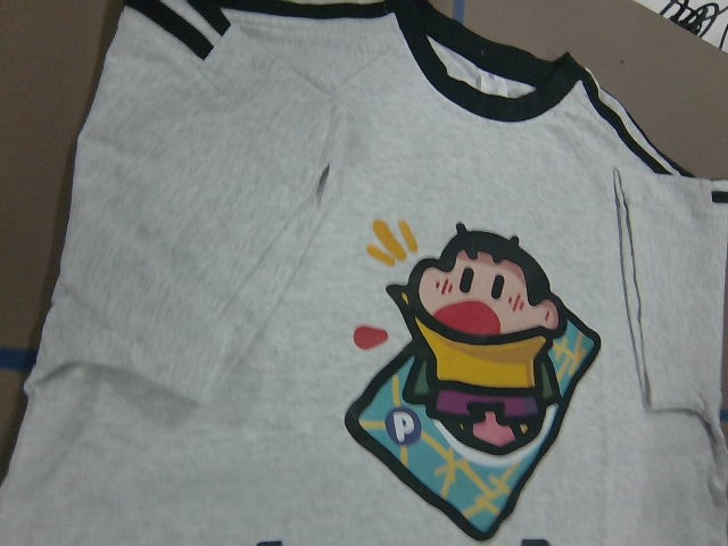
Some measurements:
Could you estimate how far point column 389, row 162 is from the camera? 35.3 centimeters.
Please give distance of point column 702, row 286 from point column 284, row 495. 41.6 centimeters.
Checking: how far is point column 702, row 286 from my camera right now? 48.0 centimeters.
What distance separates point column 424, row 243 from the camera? 35.3 centimeters.
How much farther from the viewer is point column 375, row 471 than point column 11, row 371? 6.8 centimeters.
